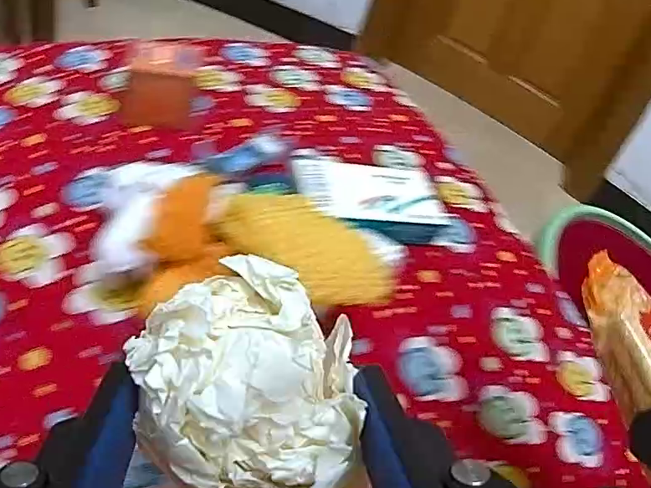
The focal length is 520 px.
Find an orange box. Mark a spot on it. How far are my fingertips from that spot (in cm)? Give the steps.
Where the fingertips would meet: pixel (252, 378), depth: about 13.1 cm
Orange box: pixel (158, 95), depth: about 31.9 cm
Forward = object depth - fingertip depth = 31.9 - 13.1 = 18.8 cm
Right of the fingertips: about -6.1 cm
Down from the fingertips: about -13.0 cm
Straight-line distance = sqrt(forward^2 + right^2 + down^2) = sqrt(18.8^2 + (-6.1)^2 + (-13.0)^2) = 23.7 cm
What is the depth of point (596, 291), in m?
0.153
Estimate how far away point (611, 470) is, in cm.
21.7
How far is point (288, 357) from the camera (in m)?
0.106
